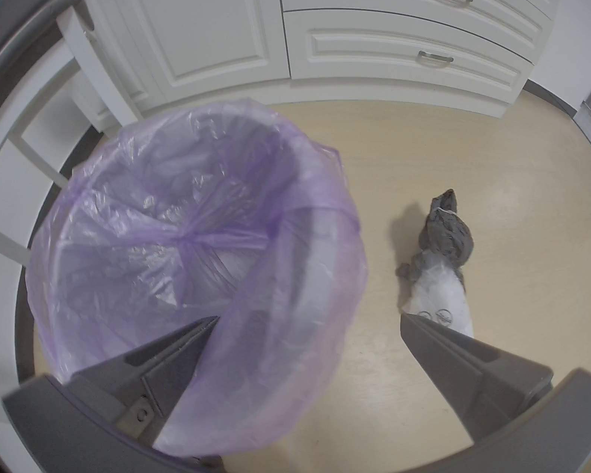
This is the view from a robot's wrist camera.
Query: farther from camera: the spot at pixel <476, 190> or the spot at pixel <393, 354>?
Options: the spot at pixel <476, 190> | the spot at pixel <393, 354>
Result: the spot at pixel <476, 190>
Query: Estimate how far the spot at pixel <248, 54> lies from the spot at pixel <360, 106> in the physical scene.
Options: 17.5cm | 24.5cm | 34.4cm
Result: 34.4cm
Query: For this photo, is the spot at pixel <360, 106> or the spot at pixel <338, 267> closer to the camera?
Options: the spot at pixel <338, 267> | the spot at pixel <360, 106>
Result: the spot at pixel <338, 267>
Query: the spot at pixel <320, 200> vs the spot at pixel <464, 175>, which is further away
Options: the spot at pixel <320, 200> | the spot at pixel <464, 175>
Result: the spot at pixel <464, 175>
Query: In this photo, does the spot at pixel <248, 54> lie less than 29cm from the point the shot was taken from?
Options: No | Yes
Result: No
